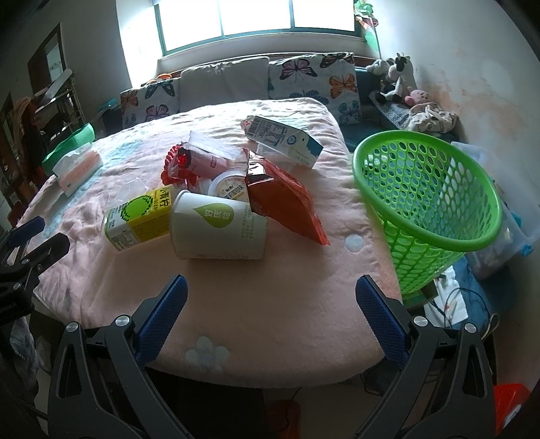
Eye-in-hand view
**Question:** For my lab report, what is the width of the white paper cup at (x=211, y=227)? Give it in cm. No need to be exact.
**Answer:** Roughly 6 centimetres.

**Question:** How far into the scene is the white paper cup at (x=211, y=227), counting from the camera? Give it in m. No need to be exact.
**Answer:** Roughly 0.17 metres.

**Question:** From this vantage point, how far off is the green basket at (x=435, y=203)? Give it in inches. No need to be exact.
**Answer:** Roughly 14 inches.

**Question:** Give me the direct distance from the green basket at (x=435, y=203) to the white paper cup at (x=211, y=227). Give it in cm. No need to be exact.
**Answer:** Roughly 46 centimetres.

